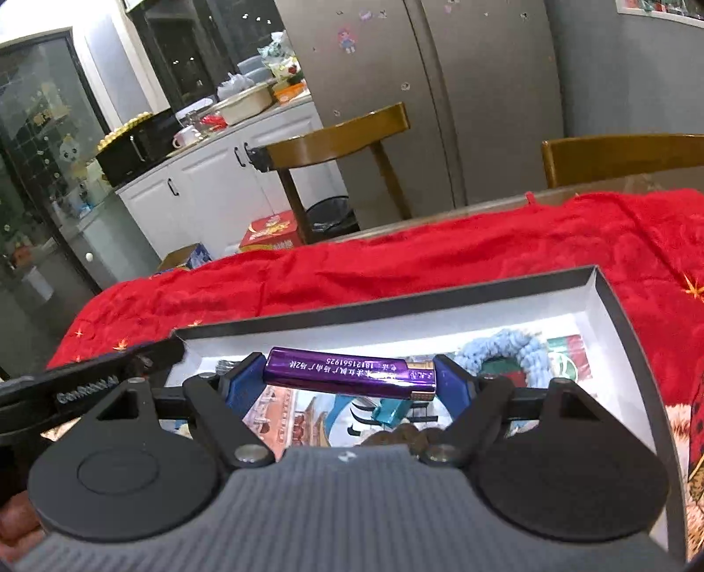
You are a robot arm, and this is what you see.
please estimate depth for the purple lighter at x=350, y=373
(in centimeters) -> ~12.9cm
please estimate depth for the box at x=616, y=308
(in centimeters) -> ~14.0cm
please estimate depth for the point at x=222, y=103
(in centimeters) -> ~138.2cm
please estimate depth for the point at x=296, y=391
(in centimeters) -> ~21.0cm
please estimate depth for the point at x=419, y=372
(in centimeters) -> ~12.9cm
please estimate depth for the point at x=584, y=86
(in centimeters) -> ~79.8cm
